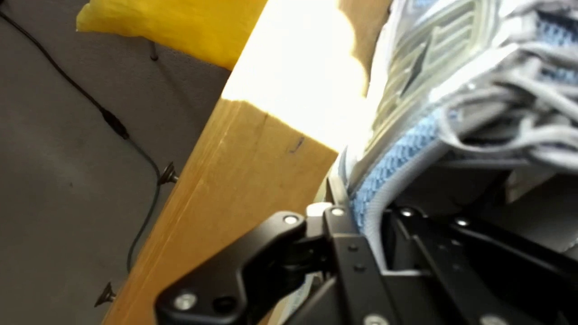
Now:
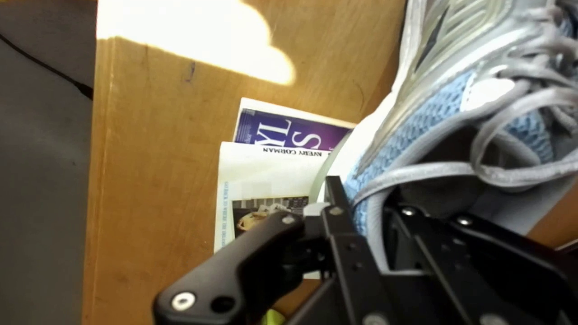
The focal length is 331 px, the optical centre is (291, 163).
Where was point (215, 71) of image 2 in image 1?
[319, 149]
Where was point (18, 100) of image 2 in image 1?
[38, 113]
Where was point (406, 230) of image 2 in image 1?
on the gripper
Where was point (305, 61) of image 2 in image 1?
hidden
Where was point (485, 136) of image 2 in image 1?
moved
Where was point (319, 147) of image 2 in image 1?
hidden
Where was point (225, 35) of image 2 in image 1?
[339, 120]
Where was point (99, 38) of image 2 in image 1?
[224, 98]
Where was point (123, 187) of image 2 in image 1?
[191, 237]
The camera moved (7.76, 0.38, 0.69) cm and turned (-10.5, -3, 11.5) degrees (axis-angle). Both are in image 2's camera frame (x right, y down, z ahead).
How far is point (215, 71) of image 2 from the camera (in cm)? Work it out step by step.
Same point in image 1: (319, 149)
Lens distortion: small
With the camera's turn undone = (319, 149) rotated by (10.5, 3, -11.5) degrees = (328, 80)
Shift in x = 328 − 215 = 113 px
Pixels from centre = 328 − 291 = 37 px
Depth = (focal length × move right − pixels from centre × move ahead) / shift = (331 × 7.76 − 37 × 0.69) / 113 = (2568.56 − 25.53) / 113 = 2543.03 / 113 = 22.5 cm
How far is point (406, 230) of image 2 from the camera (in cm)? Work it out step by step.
Same point in image 1: it moves with the camera, so can't triangulate
Depth ≈ 11.2 cm
